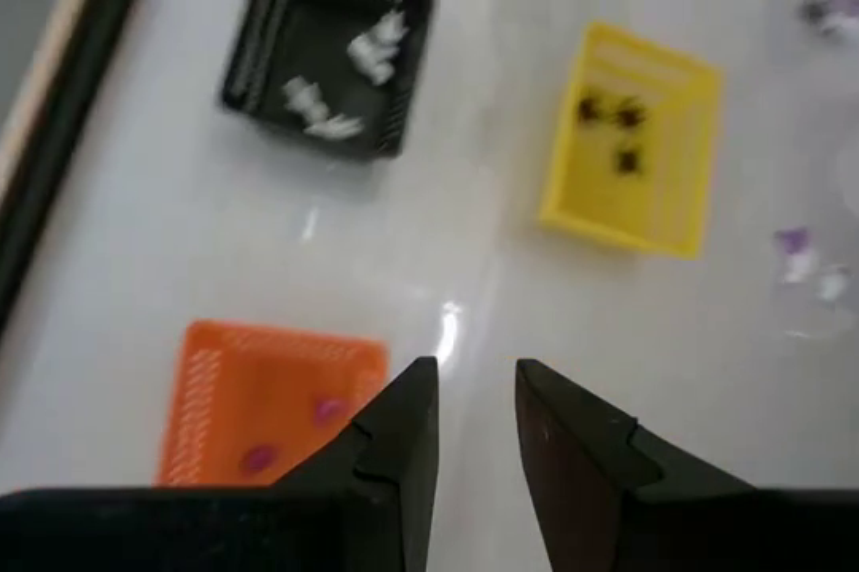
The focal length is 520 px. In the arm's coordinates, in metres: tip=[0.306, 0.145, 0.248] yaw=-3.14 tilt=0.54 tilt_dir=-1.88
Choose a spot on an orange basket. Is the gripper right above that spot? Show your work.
Orange basket: at (261, 417)
Spot straight below the gripper: (382, 379)
Offset right in the picture ≈ -0.078 m
Offset up in the picture ≈ -0.024 m
Picture right, in the arm's axes = (cos(yaw), sin(yaw)) = (cos(-3.14), sin(-3.14)) = (-1.000, -0.002)
Picture up, in the arm's axes = (-sin(yaw), cos(yaw)) = (0.002, -1.000)
Move = offset right × picture right + offset up × picture up = -0.078 × (-1.000, -0.002) + (-0.024) × (0.002, -1.000) = (0.078, 0.024) m
Target = tip + move = (0.306, 0.145) + (0.078, 0.024) = (0.384, 0.169) m
Length of the move = √(0.078² + 0.024²) = 0.082 m
Lined up (within 0.02 m)? 0.082 ≥ 0.02, so no
